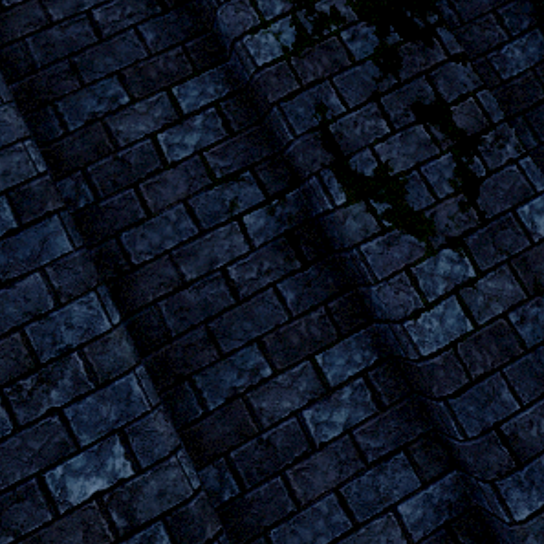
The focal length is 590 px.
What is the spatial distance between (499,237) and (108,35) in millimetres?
2120

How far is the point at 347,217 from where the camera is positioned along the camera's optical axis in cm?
274

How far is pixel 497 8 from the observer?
3.27 metres

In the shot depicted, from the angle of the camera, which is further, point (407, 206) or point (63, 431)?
point (407, 206)

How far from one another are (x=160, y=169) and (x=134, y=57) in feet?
1.99

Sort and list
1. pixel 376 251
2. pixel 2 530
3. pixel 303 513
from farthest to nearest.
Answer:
pixel 303 513
pixel 376 251
pixel 2 530

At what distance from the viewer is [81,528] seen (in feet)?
7.98

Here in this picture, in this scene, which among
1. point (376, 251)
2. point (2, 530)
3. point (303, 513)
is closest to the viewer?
point (2, 530)

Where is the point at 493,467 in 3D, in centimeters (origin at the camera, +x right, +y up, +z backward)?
(89, -79, -282)

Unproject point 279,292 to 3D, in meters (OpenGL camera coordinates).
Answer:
(0.02, -0.08, -2.94)

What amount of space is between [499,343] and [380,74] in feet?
4.33

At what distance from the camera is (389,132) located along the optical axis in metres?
2.79

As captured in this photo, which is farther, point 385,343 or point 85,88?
point 385,343

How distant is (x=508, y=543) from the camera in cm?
298

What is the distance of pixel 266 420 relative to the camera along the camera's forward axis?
291 cm

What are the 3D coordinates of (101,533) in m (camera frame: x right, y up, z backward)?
(-0.70, -1.02, -2.45)

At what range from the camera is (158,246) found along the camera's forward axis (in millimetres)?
2820

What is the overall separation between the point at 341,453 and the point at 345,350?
461 millimetres

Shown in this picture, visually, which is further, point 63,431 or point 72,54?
point 72,54

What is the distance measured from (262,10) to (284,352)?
164cm

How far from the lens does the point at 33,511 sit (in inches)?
94.0

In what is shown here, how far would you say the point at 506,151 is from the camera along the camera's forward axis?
291cm

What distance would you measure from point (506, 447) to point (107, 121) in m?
2.31
